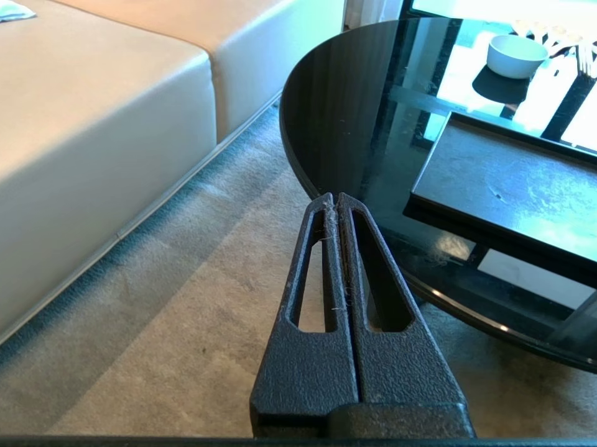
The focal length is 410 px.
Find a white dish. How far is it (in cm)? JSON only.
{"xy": [517, 53], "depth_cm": 88.4}
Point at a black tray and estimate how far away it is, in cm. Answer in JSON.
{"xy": [583, 215], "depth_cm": 55.1}
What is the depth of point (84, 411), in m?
0.766
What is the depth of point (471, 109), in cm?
74.6
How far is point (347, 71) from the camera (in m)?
0.809
